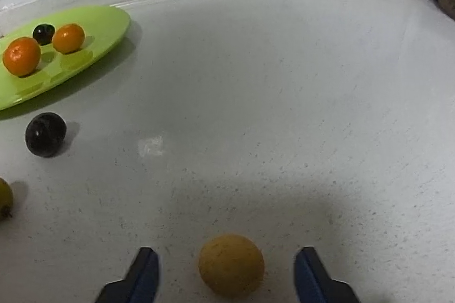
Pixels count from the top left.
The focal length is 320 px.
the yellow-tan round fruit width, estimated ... 2.8 cm
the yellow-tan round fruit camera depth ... 11.9 cm
